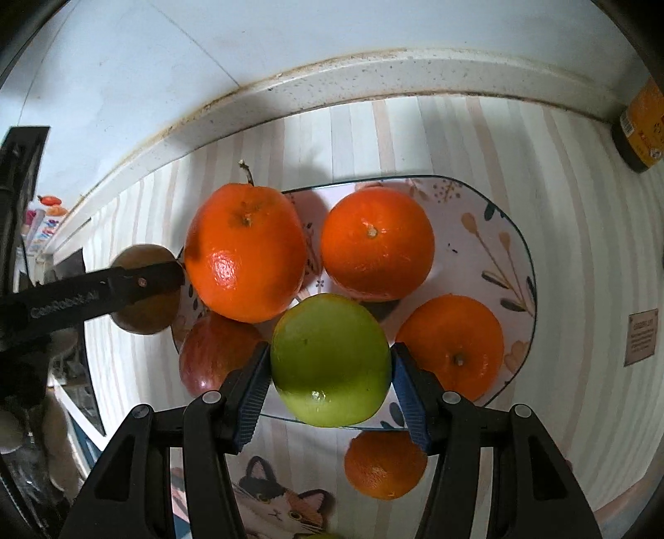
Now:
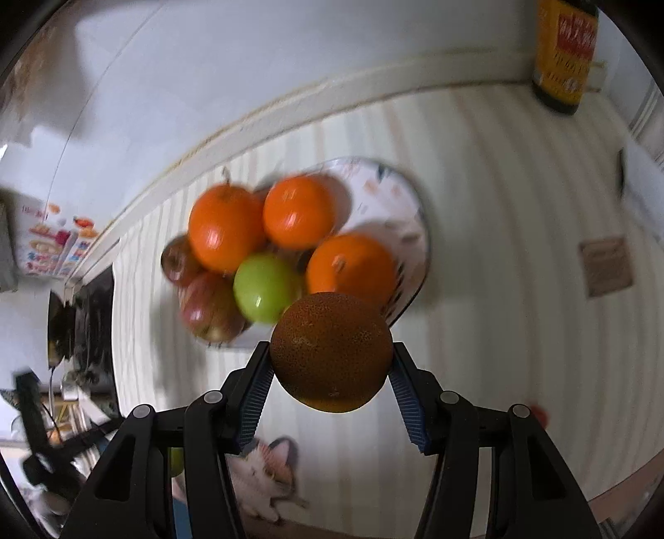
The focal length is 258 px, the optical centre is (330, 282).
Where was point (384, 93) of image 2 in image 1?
[471, 88]
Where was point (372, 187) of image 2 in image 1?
[472, 224]
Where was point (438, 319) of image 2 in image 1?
[510, 387]
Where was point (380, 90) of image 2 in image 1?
[468, 83]
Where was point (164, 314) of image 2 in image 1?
hidden
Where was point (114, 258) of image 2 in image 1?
[85, 242]
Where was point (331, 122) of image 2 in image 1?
[399, 107]
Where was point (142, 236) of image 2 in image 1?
[118, 219]
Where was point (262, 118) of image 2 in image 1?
[303, 81]
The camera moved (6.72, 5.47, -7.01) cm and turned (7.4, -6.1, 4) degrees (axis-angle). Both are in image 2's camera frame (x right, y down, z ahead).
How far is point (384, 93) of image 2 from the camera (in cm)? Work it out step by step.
In image 1: (471, 88)
Lens distortion: too large to triangulate
Depth by eye ~ 22.8 cm
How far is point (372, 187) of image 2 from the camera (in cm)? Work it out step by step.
In image 1: (472, 224)
Lens distortion: too large to triangulate
Depth by eye ~ 20.6 cm
